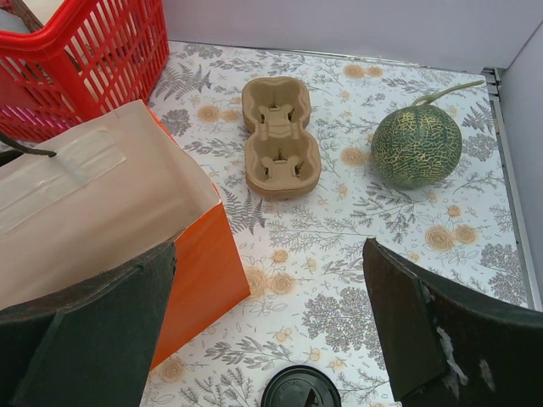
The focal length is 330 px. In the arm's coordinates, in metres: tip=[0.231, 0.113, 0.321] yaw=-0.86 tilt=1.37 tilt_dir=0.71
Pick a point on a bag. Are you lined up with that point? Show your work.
Bag: at (120, 191)
Going straight down, the gripper lands at: (273, 338)
Error right in the image ≈ -0.140 m
Error up in the image ≈ 0.103 m
Image right, in the arm's axes = (cos(yaw), sin(yaw)) = (cos(-0.86), sin(-0.86)) = (0.652, -0.758)
Image up, in the arm's axes = (-sin(yaw), cos(yaw)) = (0.758, 0.652)
Move = error right * image right + error up * image up = -0.140 * (0.652, -0.758) + 0.103 * (0.758, 0.652) = (-0.013, 0.173) m
New position = tip + move = (0.231, 0.113) + (-0.013, 0.173) = (0.218, 0.286) m
Length of the move = sqrt((-0.013)^2 + 0.173^2) = 0.173 m
Lined up (within 0.02 m)? 0.173 >= 0.02, so no
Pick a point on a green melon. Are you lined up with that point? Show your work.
Green melon: at (417, 140)
Going straight down, the gripper lands at: (273, 338)
Error right in the image ≈ 0.186 m
Error up in the image ≈ 0.224 m
Image right, in the arm's axes = (cos(yaw), sin(yaw)) = (cos(-0.86), sin(-0.86)) = (0.652, -0.758)
Image up, in the arm's axes = (-sin(yaw), cos(yaw)) = (0.758, 0.652)
Move = error right * image right + error up * image up = 0.186 * (0.652, -0.758) + 0.224 * (0.758, 0.652) = (0.291, 0.005) m
New position = tip + move = (0.231, 0.113) + (0.291, 0.005) = (0.522, 0.118) m
Length of the move = sqrt(0.291^2 + 0.005^2) = 0.291 m
Lined up (within 0.02 m)? 0.291 >= 0.02, so no
